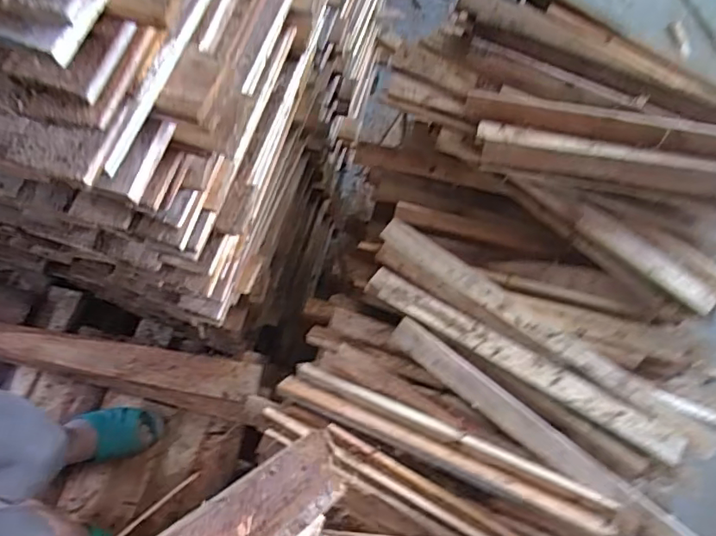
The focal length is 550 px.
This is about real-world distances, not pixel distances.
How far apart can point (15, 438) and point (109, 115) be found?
0.60 meters

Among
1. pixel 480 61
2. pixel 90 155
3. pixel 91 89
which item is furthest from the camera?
pixel 480 61

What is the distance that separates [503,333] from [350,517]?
0.36m

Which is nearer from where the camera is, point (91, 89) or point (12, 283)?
point (91, 89)

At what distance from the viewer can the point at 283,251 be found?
3.712 feet

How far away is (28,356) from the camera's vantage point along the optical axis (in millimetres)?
1082

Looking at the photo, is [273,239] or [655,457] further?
[273,239]

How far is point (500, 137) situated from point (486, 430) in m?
0.46

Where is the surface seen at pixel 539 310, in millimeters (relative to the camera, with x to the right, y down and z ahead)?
(306, 72, 930)

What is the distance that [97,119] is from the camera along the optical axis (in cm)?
41.9

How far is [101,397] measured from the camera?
1085mm

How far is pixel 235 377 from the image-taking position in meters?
1.05

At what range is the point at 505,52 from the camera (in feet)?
2.91

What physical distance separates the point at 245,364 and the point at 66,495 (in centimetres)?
40.1

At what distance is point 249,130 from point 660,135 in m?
0.62

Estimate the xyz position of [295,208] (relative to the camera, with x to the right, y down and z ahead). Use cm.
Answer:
(-13.0, -12.5, 114.7)

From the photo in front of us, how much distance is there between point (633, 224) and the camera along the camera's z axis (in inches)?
36.02

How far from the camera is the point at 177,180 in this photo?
23.61 inches

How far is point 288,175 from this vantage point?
1057 millimetres

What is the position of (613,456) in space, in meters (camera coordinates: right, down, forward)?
(0.383, 0.282, 0.824)

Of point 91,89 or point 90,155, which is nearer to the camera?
point 91,89

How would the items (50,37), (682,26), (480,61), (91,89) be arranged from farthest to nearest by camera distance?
(682,26)
(480,61)
(91,89)
(50,37)

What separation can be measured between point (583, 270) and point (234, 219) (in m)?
0.57
